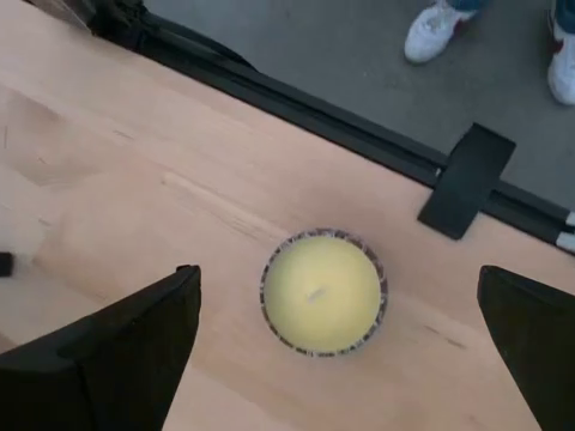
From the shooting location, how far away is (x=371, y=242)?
0.709ft

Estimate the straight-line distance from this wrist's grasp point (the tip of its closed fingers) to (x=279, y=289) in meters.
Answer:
0.083

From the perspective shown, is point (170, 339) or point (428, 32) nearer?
point (170, 339)

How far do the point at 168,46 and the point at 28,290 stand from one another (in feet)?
0.590

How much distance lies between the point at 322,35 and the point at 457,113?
0.454 meters

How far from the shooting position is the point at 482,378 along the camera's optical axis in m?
0.196

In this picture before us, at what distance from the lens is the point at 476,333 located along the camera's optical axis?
200 millimetres

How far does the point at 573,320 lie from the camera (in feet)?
0.230

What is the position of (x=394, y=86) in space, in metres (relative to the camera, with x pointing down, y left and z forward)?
(-0.366, -0.306, 1.089)

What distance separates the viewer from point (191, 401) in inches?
8.86

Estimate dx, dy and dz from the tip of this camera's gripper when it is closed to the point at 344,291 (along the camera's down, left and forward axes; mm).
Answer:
(17, -11, 78)

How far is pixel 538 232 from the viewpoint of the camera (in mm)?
200

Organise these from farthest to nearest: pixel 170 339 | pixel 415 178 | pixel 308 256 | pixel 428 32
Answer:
pixel 428 32 → pixel 415 178 → pixel 308 256 → pixel 170 339

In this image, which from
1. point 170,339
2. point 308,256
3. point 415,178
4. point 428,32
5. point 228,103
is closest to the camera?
point 170,339

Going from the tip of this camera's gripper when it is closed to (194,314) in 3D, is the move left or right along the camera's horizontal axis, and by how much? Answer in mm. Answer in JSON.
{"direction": "left", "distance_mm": 40}

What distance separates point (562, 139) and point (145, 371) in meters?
1.203

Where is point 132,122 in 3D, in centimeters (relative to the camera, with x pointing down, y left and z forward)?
(-5.9, 9.9, 25.4)

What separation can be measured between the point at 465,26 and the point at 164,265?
116.1 cm

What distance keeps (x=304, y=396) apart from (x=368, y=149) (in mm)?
144

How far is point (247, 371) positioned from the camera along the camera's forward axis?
22.1 centimetres

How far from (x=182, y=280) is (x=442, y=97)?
112.2 cm

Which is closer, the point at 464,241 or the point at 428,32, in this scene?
the point at 464,241

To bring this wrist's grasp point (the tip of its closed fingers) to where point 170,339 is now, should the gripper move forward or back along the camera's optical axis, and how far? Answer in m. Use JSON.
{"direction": "back", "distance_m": 0.022}

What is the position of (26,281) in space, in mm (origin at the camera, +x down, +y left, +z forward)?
(43, 166, 255)

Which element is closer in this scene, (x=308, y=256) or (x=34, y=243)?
(x=308, y=256)

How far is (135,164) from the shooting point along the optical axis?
0.250 meters

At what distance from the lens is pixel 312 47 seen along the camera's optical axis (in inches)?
45.42
